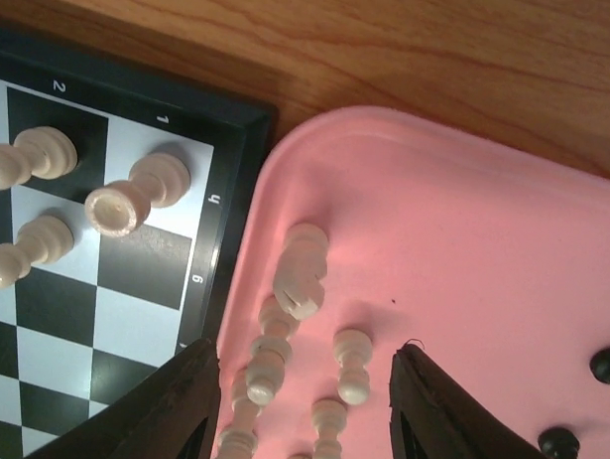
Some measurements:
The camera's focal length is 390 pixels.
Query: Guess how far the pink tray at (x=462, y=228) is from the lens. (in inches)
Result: 5.3 in
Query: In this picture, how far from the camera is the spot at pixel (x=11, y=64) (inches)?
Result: 4.4 in
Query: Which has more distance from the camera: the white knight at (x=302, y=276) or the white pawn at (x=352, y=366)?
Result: The white pawn
